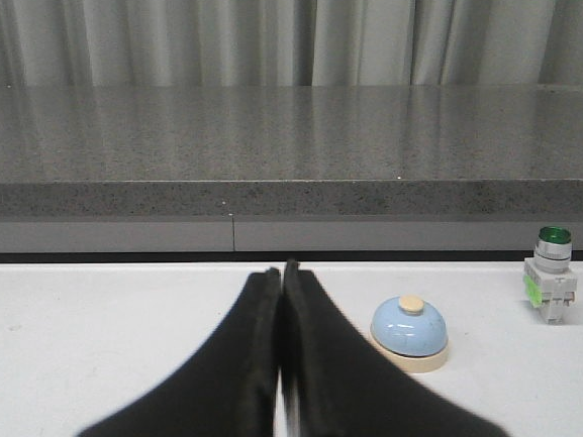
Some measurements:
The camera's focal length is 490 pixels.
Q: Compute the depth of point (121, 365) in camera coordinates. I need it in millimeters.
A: I'd say 400 mm.
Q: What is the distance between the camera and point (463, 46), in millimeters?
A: I'd say 1064 mm.
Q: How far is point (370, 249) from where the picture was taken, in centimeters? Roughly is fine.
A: I'd say 56 cm.
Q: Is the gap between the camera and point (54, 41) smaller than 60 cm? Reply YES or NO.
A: NO
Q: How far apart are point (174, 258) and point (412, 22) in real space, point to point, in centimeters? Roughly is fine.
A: Around 77 cm, point to point.
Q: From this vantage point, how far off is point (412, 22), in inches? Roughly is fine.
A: Its depth is about 41 in.
